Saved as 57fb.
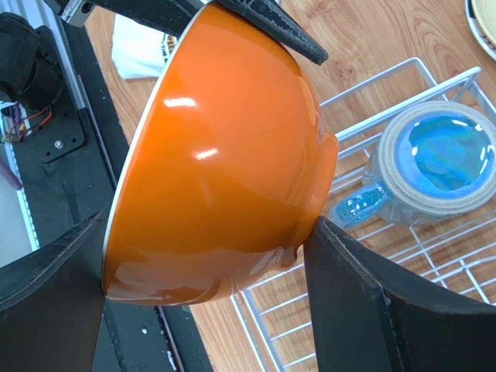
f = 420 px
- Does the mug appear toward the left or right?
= right
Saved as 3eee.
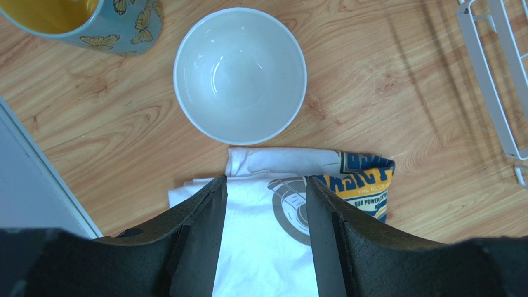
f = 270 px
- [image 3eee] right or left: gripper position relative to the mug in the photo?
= right
